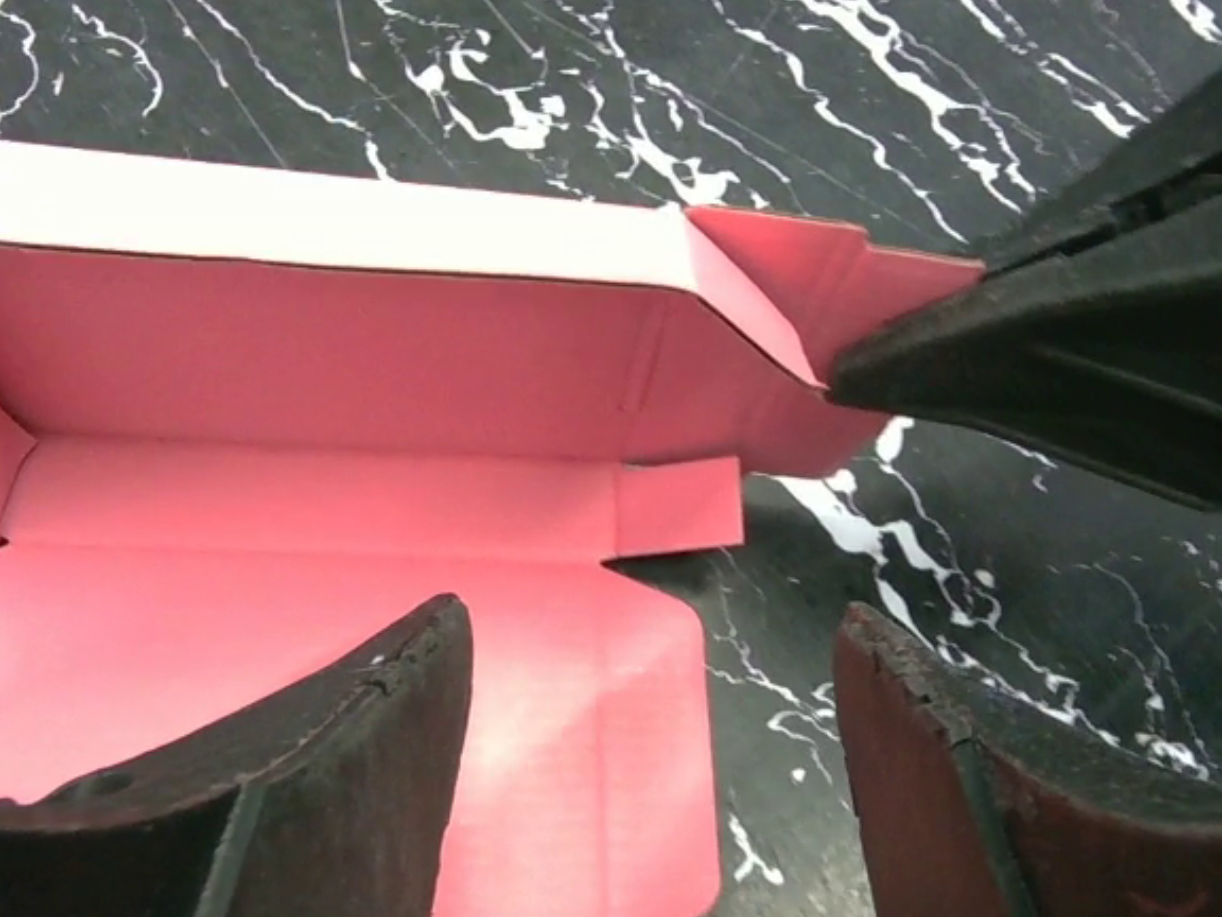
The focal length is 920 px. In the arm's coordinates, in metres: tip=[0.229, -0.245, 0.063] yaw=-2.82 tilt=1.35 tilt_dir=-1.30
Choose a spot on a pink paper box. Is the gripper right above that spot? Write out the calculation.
Pink paper box: at (289, 400)
Spot straight below the gripper: (598, 697)
Error right in the picture ≈ -0.066 m
Error up in the picture ≈ 0.047 m
Picture right, in the arm's axes = (cos(yaw), sin(yaw)) = (cos(-2.82), sin(-2.82)) = (-0.949, -0.316)
Picture up, in the arm's axes = (-sin(yaw), cos(yaw)) = (0.316, -0.949)
Move = error right × picture right + error up × picture up = -0.066 × (-0.949, -0.316) + 0.047 × (0.316, -0.949) = (0.077, -0.024) m
New position = tip + move = (0.229, -0.245) + (0.077, -0.024) = (0.306, -0.269) m
Length of the move = √(0.077² + (-0.024)²) = 0.081 m
Lined up (within 0.02 m)? 0.081 ≥ 0.02, so no
